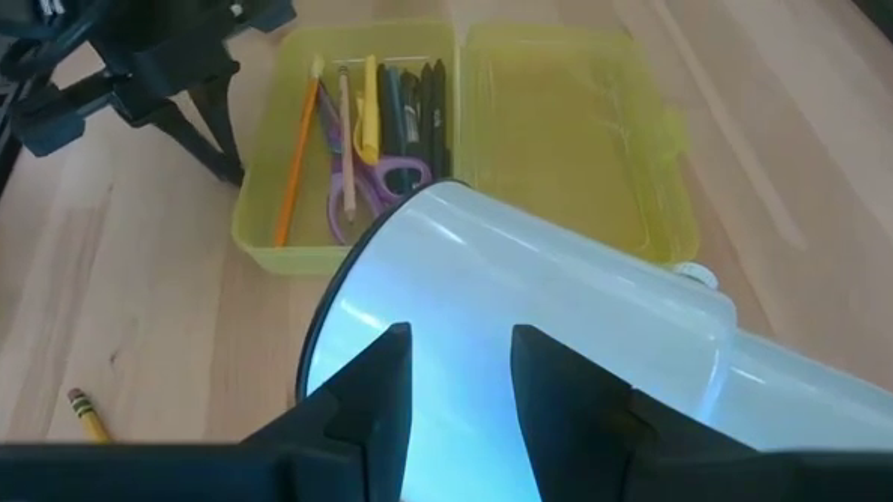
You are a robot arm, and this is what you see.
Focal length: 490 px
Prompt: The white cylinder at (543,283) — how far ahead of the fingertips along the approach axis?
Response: Roughly 2.4 cm ahead of the tips.

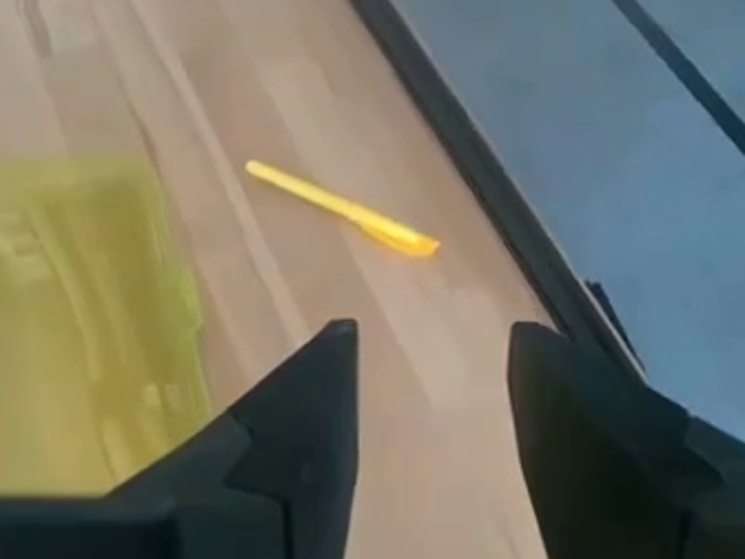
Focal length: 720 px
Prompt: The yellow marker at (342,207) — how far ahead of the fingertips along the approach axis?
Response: Roughly 35.9 cm ahead of the tips.

